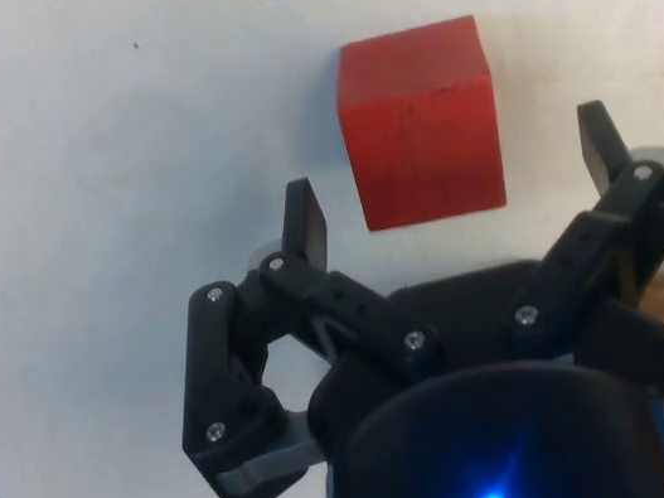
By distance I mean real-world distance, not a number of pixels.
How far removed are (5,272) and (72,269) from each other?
3.0cm

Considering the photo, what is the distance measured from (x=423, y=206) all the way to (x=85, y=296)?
178 mm

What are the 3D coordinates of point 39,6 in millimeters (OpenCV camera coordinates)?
(-103, -85, 277)

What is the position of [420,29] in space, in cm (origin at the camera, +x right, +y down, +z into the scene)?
(3.1, -7.8, 27.4)

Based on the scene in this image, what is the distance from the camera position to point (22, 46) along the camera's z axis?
0.938 ft

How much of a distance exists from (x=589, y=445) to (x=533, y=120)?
210 millimetres

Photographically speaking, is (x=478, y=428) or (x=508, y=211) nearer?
(x=478, y=428)

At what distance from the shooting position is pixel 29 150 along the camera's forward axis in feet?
1.024

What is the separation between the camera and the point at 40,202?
327 mm

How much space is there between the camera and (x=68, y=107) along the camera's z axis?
0.985ft

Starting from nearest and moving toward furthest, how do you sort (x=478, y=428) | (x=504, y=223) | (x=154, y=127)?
(x=478, y=428) < (x=154, y=127) < (x=504, y=223)

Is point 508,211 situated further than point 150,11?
Yes

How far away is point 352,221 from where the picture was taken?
12.85 inches

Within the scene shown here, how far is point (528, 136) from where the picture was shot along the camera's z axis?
300mm

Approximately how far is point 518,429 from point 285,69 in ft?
0.674

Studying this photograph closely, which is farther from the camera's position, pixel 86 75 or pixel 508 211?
pixel 508 211

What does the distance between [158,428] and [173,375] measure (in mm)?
42

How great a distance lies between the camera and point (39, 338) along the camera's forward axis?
0.375m

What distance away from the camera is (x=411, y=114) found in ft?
0.792

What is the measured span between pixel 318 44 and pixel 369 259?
10.0 centimetres

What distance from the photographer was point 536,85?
0.287 metres

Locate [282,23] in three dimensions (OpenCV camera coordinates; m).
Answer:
(-0.017, -0.080, 0.277)

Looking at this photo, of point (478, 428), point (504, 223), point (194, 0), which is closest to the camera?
point (478, 428)
